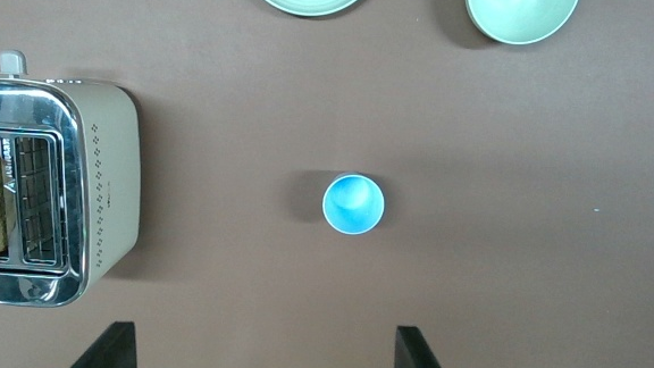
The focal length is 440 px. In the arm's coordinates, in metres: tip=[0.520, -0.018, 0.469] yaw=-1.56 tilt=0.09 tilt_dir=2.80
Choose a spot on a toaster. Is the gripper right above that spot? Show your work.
Toaster: at (65, 135)
Spot straight below the gripper: (297, 170)
Error right in the image ≈ -0.235 m
Error up in the image ≈ 0.065 m
Image right, in the arm's axes = (cos(yaw), sin(yaw)) = (cos(-1.56), sin(-1.56)) = (0.011, -1.000)
Image up, in the arm's axes = (-sin(yaw), cos(yaw)) = (1.000, 0.011)
Move = error right · image right + error up · image up = -0.235 · (0.011, -1.000) + 0.065 · (1.000, 0.011) = (0.062, 0.236) m
New position = tip + move = (0.520, -0.018) + (0.062, 0.236) = (0.582, 0.218) m
Distance to move = √(0.062² + 0.236²) = 0.244 m
Lined up (within 0.02 m)? 0.244 ≥ 0.02, so no
